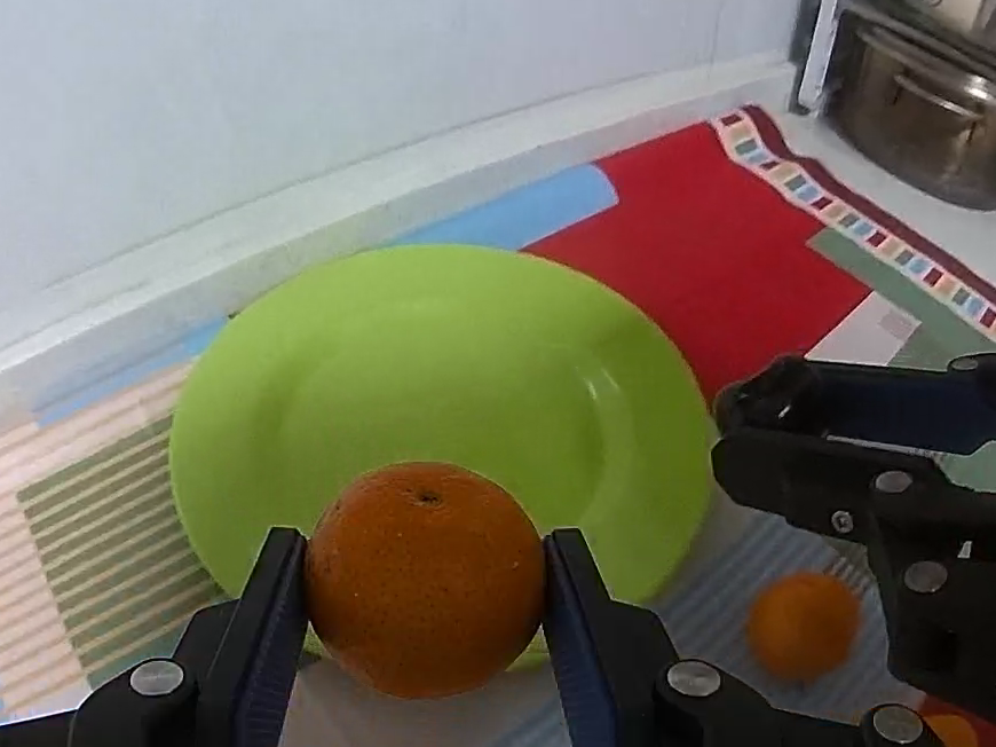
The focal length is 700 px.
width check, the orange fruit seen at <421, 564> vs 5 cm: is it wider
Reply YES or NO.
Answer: NO.
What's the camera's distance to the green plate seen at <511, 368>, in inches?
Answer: 12.4
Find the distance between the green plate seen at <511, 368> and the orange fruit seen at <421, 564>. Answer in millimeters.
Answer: 223
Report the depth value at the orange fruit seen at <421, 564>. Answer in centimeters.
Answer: 9.7
